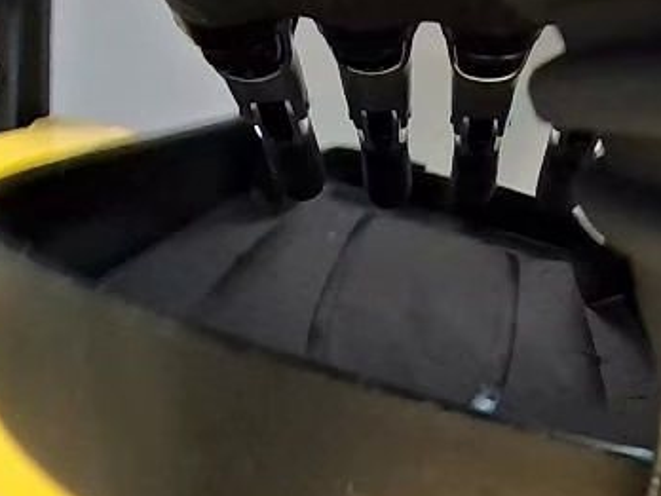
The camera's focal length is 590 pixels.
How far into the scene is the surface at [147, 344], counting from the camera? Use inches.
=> 3.2 inches
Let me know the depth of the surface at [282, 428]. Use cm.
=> 7.6 centimetres
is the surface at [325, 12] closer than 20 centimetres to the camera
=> yes
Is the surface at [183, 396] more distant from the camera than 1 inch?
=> yes
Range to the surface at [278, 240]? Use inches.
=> 7.7 inches
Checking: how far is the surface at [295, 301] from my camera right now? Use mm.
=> 169 millimetres
